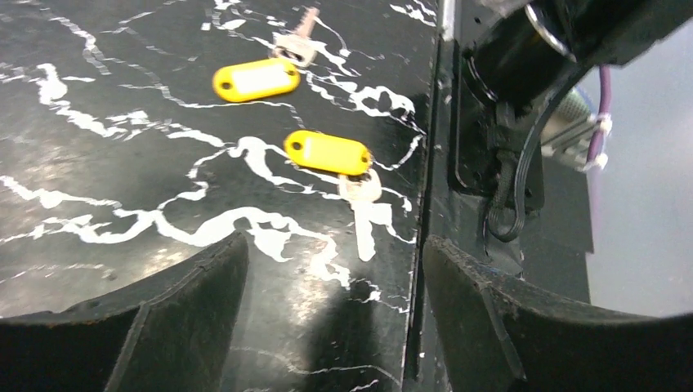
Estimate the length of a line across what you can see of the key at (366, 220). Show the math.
True size ~ 4.3 cm
Edge pixels: (358, 180), (373, 256)
Size in pixels = sqrt((373 - 358)**2 + (256 - 180)**2) = 77 px
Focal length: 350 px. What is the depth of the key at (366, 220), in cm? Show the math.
Distance = focal length * true size / size in pixels = 350 * 4.3 / 77 = 19.5 cm
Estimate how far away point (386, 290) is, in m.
0.186
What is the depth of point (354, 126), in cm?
21.6
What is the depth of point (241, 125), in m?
0.193
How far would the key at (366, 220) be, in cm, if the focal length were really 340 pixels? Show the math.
Distance = focal length * true size / size in pixels = 340 * 4.3 / 77 = 19.0 cm
